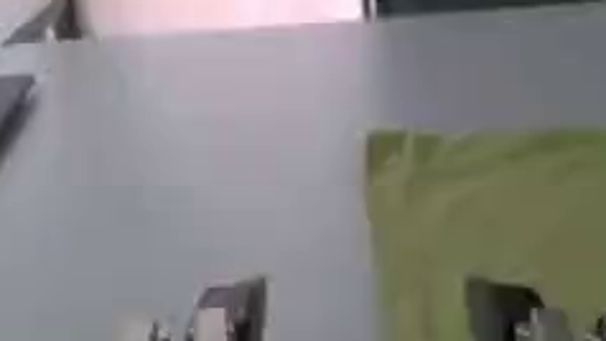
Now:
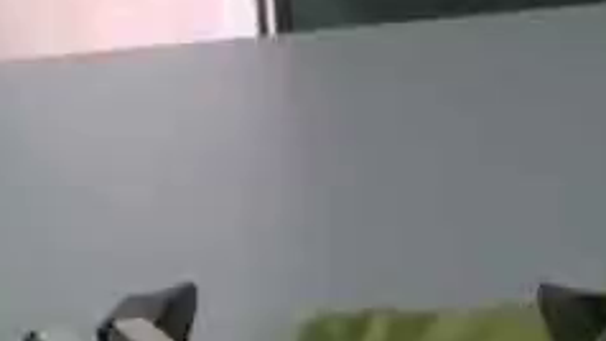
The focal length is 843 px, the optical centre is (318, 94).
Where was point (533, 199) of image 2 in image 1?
[521, 102]
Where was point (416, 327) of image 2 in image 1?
[436, 149]
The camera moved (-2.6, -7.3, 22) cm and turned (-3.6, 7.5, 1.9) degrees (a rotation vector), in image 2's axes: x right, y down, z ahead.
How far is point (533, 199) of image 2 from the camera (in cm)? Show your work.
Same point in image 1: (521, 102)
Lens distortion: small
With the camera's turn undone = (521, 102) rotated by (3.6, -7.5, -1.9) degrees = (407, 45)
Disparity in y = 45 - 199 = -154 px
Pixels from centre = 45 - 94 = -49 px
Depth = (focal length × move down - pixels from centre × move ahead) / disparity = (843 × (-7.3) - (-49) × 22) / (-154) = (-6153.9 - (-1078)) / (-154) = -5075.9 / (-154) = 33.0 cm
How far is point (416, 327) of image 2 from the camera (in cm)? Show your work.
Same point in image 1: (436, 149)
Lens distortion: small
With the camera's turn undone = (436, 149) rotated by (3.6, -7.5, -1.9) degrees = (326, 94)
Disparity in y = 94 - 327 = -233 px
Pixels from centre = 94 - 94 = 0 px
Depth = (focal length × move down - pixels from centre × move ahead) / disparity = (843 × (-7.3) - 0 × 22) / (-233) = (-6153.9 - 0) / (-233) = -6153.9 / (-233) = 26.4 cm
